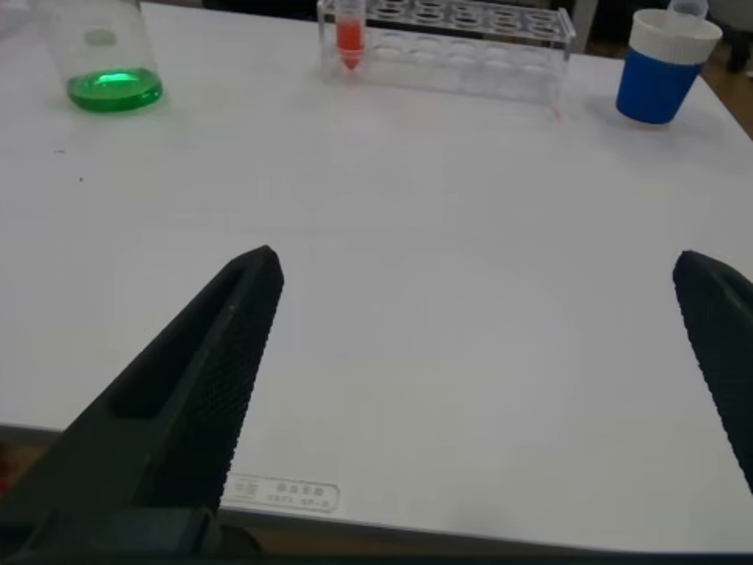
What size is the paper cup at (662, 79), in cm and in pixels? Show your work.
Actual size ≈ 8.2 cm
Edge pixels: (651, 122), (675, 33)
Apparent size = √((675 - 651)² + (122 - 33)²) = 92 px
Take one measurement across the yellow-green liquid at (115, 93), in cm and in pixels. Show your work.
Actual size ≈ 3.2 cm
Edge pixels: (114, 69), (116, 110)
Apparent size = √((116 - 114)² + (110 - 69)²) = 41 px
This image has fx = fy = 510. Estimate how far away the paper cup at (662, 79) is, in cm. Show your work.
Depth = focal length · actual size / apparent size = 510 · 8.2 / 92 = 45.5 cm
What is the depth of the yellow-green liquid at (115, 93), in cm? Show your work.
Depth = focal length · actual size / apparent size = 510 · 3.2 / 41 = 39.8 cm
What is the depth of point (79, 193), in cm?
34.5
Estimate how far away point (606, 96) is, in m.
0.540
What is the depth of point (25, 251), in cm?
30.1
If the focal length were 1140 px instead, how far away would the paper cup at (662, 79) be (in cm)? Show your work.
Depth = focal length · actual size / apparent size = 1140 · 8.2 / 92 = 101.6 cm
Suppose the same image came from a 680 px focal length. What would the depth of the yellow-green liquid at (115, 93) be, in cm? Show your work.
Depth = focal length · actual size / apparent size = 680 · 3.2 / 41 = 53.1 cm
